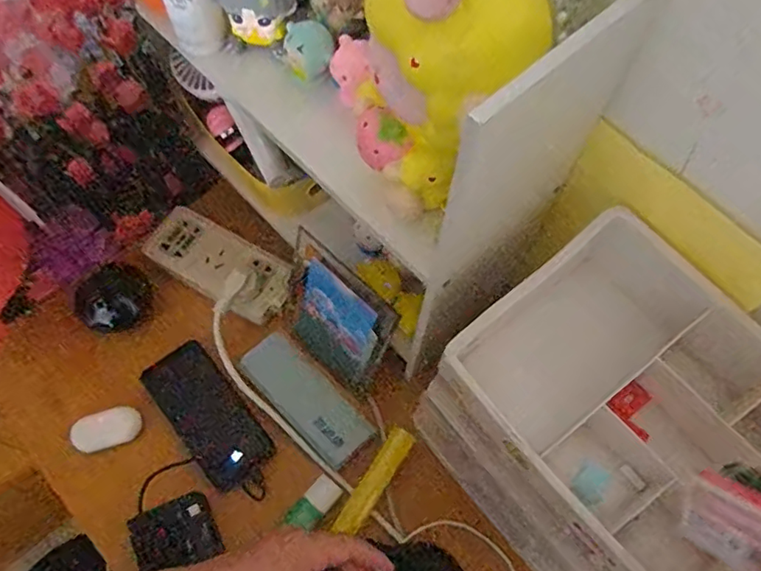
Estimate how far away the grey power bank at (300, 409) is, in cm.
59.3
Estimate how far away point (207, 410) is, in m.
0.59
